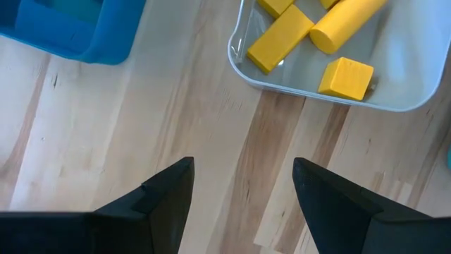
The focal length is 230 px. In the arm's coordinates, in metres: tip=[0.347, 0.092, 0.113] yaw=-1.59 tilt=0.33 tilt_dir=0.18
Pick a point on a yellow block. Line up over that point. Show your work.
Yellow block: at (273, 46)
Where the gripper would land: (245, 144)
Gap right in the image ~ 0.024 m
Gap up in the image ~ 0.091 m
Image right, in the arm's axes = (cos(yaw), sin(yaw)) = (cos(-1.59), sin(-1.59)) = (-0.019, -1.000)
Image up, in the arm's axes = (-sin(yaw), cos(yaw)) = (1.000, -0.019)
Move = gap right * image right + gap up * image up = 0.024 * (-0.019, -1.000) + 0.091 * (1.000, -0.019) = (0.091, -0.026) m
New position = tip + move = (0.347, 0.092) + (0.091, -0.026) = (0.438, 0.066) m
Distance to move = sqrt(0.091**2 + (-0.026)**2) = 0.095 m
Already lined up (within 0.02 m)? 0.095 >= 0.02, so no
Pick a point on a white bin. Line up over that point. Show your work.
White bin: at (399, 43)
Where the gripper would land: (245, 144)
Gap right in the image ~ 0.126 m
Gap up in the image ~ 0.086 m
Image right, in the arm's axes = (cos(yaw), sin(yaw)) = (cos(-1.59), sin(-1.59)) = (-0.019, -1.000)
Image up, in the arm's axes = (-sin(yaw), cos(yaw)) = (1.000, -0.019)
Move = gap right * image right + gap up * image up = 0.126 * (-0.019, -1.000) + 0.086 * (1.000, -0.019) = (0.084, -0.128) m
New position = tip + move = (0.347, 0.092) + (0.084, -0.128) = (0.431, -0.036) m
Distance to move = sqrt(0.084**2 + (-0.128)**2) = 0.153 m
Already lined up (within 0.02 m)? 0.153 >= 0.02, so no
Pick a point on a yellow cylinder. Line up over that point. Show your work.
Yellow cylinder: at (351, 13)
Where the gripper would land: (245, 144)
Gap right in the image ~ 0.089 m
Gap up in the image ~ 0.115 m
Image right, in the arm's axes = (cos(yaw), sin(yaw)) = (cos(-1.59), sin(-1.59)) = (-0.019, -1.000)
Image up, in the arm's axes = (-sin(yaw), cos(yaw)) = (1.000, -0.019)
Move = gap right * image right + gap up * image up = 0.089 * (-0.019, -1.000) + 0.115 * (1.000, -0.019) = (0.113, -0.091) m
New position = tip + move = (0.347, 0.092) + (0.113, -0.091) = (0.460, 0.001) m
Distance to move = sqrt(0.113**2 + (-0.091)**2) = 0.145 m
Already lined up (within 0.02 m)? 0.145 >= 0.02, so no
